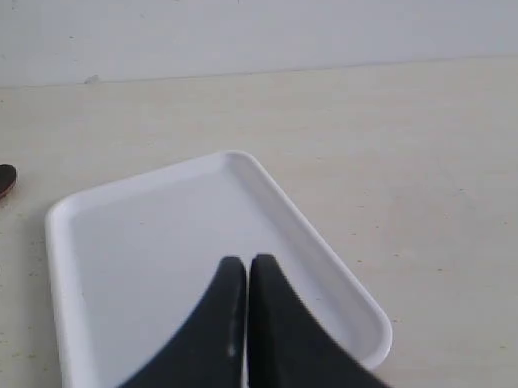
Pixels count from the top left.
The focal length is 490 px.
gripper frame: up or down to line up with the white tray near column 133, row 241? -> down
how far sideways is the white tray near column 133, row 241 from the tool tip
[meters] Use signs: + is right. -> -0.093
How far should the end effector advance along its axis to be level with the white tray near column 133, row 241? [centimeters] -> 26.2
